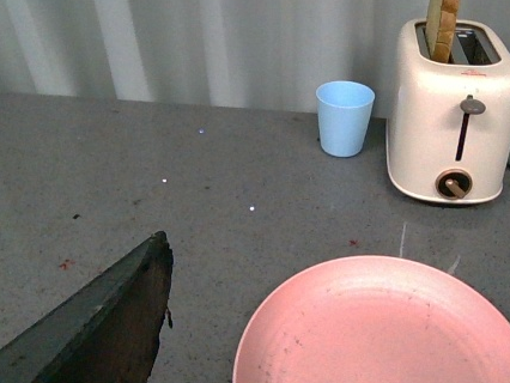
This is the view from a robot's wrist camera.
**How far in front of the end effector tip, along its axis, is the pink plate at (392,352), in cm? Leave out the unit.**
18.3

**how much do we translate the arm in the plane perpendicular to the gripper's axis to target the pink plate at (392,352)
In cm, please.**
right by 4.8; down by 27.8

